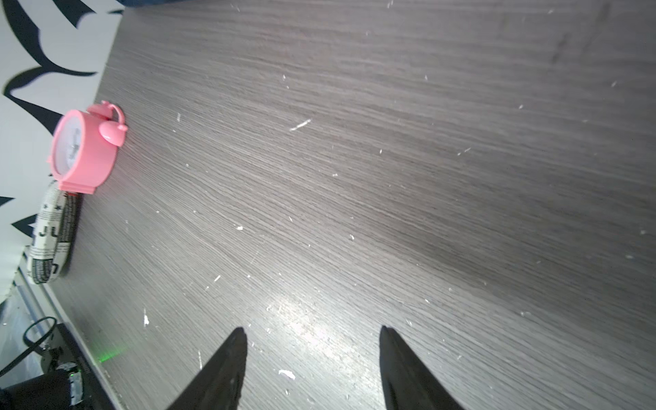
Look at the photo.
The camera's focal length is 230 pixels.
The point at (257, 241) to the point at (111, 339), how far, in mm? about 269 mm
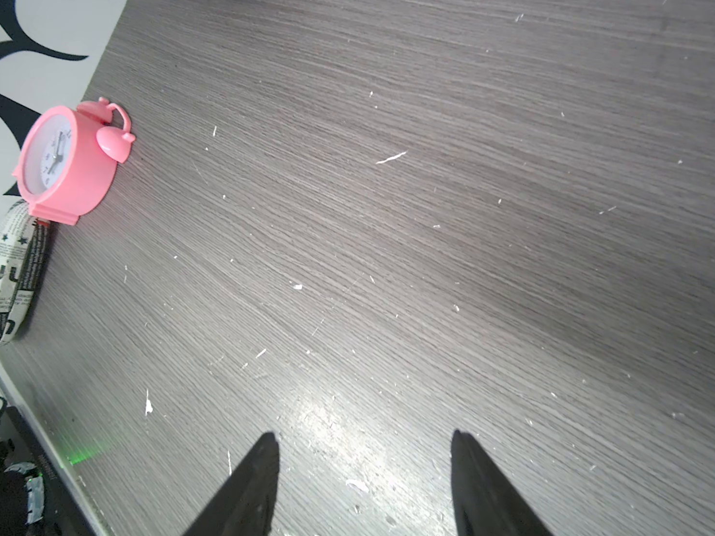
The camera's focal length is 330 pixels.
The point at (119, 496) to the point at (604, 162), how far, in mm? about 445 mm
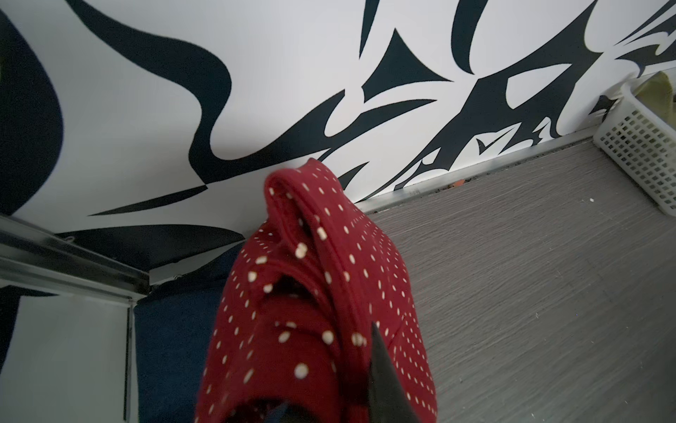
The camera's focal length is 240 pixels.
The point at (448, 225) to the point at (147, 363), how far, in mm? about 416 mm
